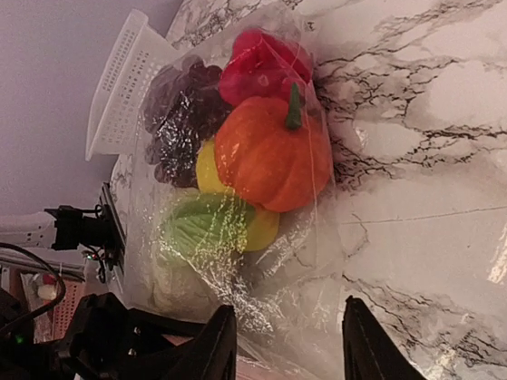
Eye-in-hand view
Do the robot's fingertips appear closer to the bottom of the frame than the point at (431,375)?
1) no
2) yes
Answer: 1)
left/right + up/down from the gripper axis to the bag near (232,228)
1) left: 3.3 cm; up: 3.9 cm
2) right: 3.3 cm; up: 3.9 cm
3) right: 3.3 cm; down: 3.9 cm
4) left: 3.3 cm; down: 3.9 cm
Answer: 4)
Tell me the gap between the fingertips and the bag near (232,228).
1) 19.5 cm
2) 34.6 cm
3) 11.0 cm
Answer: 3)
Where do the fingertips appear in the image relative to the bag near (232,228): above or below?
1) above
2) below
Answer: 2)
